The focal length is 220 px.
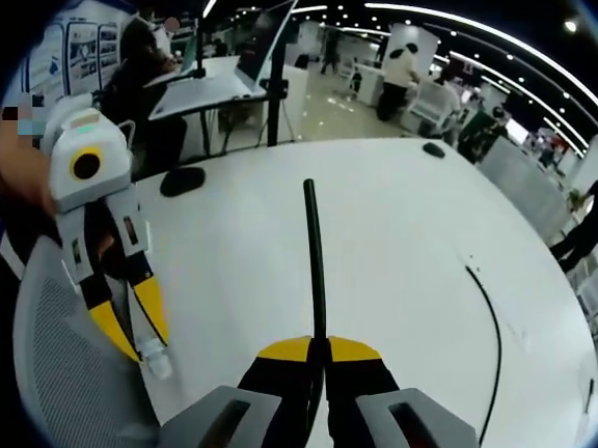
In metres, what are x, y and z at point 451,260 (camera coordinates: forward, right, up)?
(0.356, 0.301, -0.072)

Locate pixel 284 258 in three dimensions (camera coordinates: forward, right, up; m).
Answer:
(0.325, -0.021, -0.052)

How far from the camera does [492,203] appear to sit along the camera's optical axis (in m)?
0.554

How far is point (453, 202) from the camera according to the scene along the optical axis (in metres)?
0.499

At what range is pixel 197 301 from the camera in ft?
0.857

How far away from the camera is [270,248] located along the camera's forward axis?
13.18 inches

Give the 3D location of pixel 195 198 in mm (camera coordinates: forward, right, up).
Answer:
(391, -200, 50)

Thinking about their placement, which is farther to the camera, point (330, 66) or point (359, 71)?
point (330, 66)

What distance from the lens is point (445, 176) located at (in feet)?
1.963

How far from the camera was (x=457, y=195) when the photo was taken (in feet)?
1.745

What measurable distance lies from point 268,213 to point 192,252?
5.81 inches

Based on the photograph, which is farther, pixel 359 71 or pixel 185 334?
pixel 359 71

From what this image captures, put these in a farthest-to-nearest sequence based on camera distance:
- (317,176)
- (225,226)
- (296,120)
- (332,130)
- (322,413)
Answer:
(332,130), (296,120), (317,176), (225,226), (322,413)

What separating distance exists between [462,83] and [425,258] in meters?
3.574

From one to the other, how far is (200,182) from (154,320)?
1.122ft

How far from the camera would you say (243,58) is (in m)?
0.519

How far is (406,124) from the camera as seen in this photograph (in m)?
2.914

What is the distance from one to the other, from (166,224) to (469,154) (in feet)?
8.638

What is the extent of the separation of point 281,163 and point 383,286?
34.8 cm

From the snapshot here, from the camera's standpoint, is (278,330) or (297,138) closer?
(278,330)

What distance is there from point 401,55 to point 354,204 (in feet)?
11.072

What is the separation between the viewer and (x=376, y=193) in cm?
46.6

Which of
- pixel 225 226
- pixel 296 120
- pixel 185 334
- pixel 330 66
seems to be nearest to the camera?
pixel 185 334
